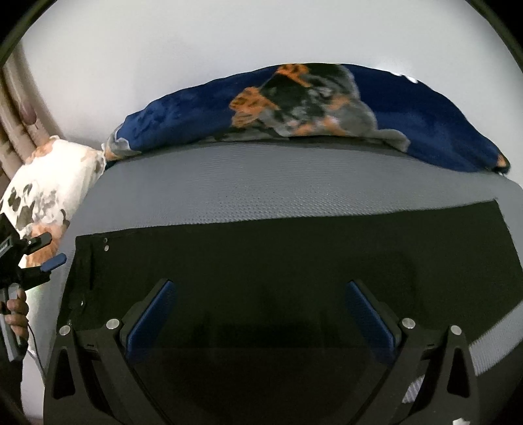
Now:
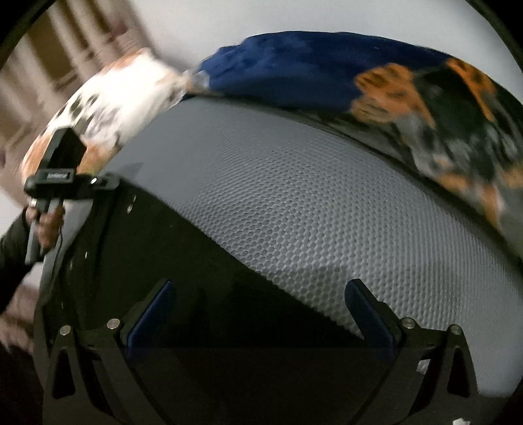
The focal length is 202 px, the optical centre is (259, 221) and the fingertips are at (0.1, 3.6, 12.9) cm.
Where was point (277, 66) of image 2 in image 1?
[181, 115]
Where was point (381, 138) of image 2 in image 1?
[254, 131]
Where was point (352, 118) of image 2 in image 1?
[234, 128]
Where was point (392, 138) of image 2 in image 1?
[260, 127]
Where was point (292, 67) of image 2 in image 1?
[191, 113]
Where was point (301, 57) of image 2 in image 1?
[194, 104]
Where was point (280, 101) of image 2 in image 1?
[187, 139]
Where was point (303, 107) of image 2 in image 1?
[202, 136]
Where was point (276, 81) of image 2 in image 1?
[183, 126]
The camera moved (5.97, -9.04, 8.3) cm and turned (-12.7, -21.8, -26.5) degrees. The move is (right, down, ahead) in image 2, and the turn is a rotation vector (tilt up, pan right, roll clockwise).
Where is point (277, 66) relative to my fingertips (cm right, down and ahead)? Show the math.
Match in image 1: (181, 115)
Lens distortion: too large to triangulate
Depth ≈ 17.4 cm
Right of the camera ≈ 1.9 cm
Down from the camera ≈ -17.2 cm
Offset = (right, down, depth) − fingertips = (1.9, -17.2, 17.4) − (0.1, 3.6, 12.9) = (1.8, -20.8, 4.5) cm
Between the fingers? no
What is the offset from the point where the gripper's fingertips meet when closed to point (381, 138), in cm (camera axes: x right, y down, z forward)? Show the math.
Match in image 1: (254, 131)
Lens distortion: too large to triangulate
Depth ≈ 15.4 cm
Right of the camera ≈ 11.5 cm
Down from the camera ≈ -7.9 cm
Offset = (right, down, depth) − fingertips = (11.5, -7.9, 15.4) − (0.1, 3.6, 12.9) = (11.4, -11.5, 2.5) cm
Between the fingers? no
